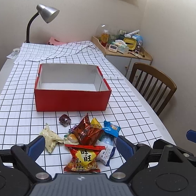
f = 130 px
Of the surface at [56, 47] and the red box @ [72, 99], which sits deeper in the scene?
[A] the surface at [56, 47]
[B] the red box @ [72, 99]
A

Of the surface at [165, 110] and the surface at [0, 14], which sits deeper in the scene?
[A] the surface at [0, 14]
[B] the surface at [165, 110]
B

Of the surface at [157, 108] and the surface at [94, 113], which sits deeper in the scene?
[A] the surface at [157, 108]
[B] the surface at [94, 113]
A

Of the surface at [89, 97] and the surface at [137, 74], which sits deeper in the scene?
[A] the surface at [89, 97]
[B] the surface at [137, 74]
B

